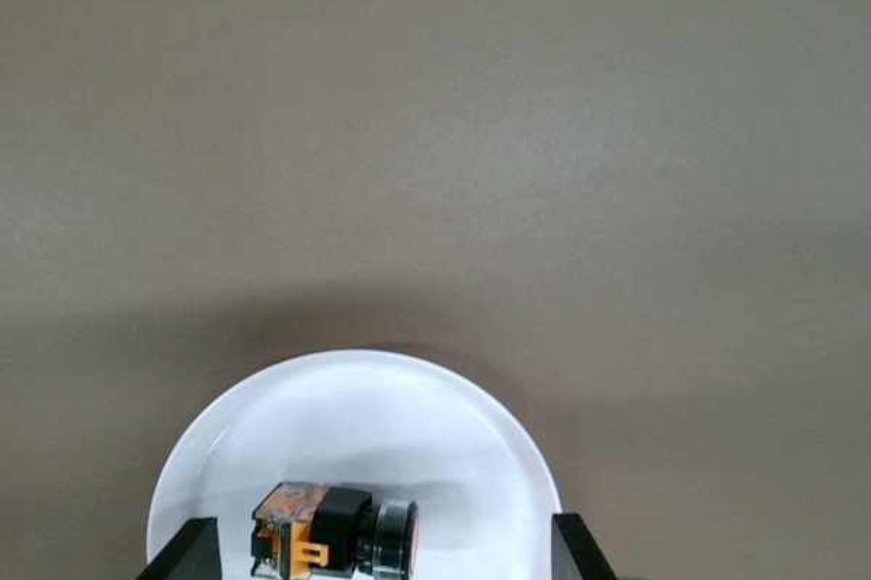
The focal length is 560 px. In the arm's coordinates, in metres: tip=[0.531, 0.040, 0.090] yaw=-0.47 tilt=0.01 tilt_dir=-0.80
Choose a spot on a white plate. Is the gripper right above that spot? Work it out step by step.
White plate: pixel (387, 423)
Spot straight below the gripper: (394, 427)
Gap right in the picture ~ -0.003 m
Gap up in the picture ~ 0.002 m
Picture right, in the arm's axes = (cos(yaw), sin(yaw)) = (cos(-0.47), sin(-0.47)) = (0.892, -0.453)
Picture up, in the arm's axes = (-sin(yaw), cos(yaw)) = (0.453, 0.892)
Move = gap right * picture right + gap up * picture up = -0.003 * (0.892, -0.453) + 0.002 * (0.453, 0.892) = (-0.002, 0.003) m
New position = tip + move = (0.531, 0.040) + (-0.002, 0.003) = (0.529, 0.043) m
Distance to move = sqrt((-0.002)**2 + 0.003**2) = 0.004 m
Lined up (within 0.02 m)? 0.004 < 0.02, so yes
